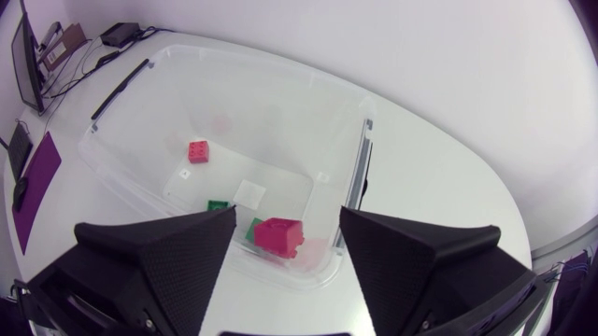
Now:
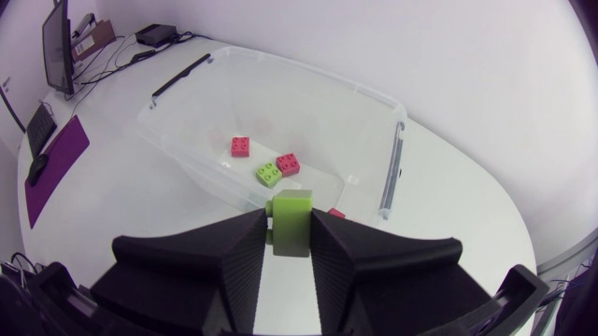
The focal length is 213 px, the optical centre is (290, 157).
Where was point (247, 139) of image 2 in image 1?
[204, 143]
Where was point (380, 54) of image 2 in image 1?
[351, 32]
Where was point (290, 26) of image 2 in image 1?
[251, 10]
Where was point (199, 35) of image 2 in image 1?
[162, 28]
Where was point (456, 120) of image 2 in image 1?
[440, 101]
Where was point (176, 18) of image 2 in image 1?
[138, 14]
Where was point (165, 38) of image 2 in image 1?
[129, 37]
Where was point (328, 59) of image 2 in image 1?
[294, 41]
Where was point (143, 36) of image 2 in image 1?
[107, 38]
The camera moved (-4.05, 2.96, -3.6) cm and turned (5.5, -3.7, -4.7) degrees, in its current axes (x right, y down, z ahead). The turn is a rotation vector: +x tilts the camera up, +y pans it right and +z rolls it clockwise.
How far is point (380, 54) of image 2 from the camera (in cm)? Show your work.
Match in image 1: (351, 32)
Lens distortion: too large to triangulate
Estimated depth ~ 43.8 cm
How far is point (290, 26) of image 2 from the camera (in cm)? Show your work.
Match in image 1: (251, 10)
Lens distortion: too large to triangulate
Estimated depth ~ 51.4 cm
